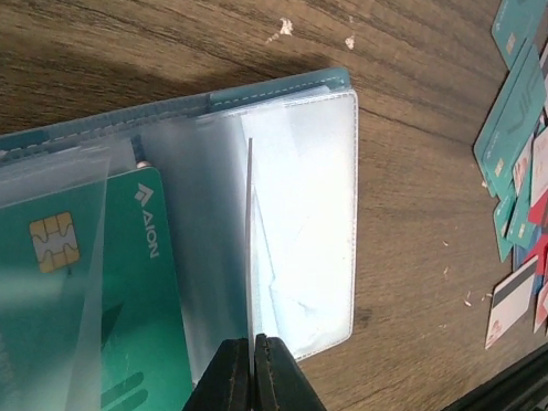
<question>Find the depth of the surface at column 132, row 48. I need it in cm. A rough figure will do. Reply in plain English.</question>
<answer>The distance from the camera to the surface at column 132, row 48 is 10 cm.</answer>
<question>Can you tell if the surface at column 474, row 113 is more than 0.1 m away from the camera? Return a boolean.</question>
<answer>true</answer>
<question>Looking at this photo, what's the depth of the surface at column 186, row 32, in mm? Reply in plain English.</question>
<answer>From the lens, the surface at column 186, row 32 is about 113 mm away.</answer>
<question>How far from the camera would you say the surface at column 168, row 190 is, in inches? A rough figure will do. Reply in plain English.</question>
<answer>From the viewpoint of this photo, the surface at column 168, row 190 is 4 in away.</answer>
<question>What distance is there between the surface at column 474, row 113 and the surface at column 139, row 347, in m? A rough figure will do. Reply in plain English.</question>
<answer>The vector from the surface at column 474, row 113 to the surface at column 139, row 347 has a length of 0.22 m.</answer>
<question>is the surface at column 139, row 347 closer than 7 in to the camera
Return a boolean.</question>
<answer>true</answer>
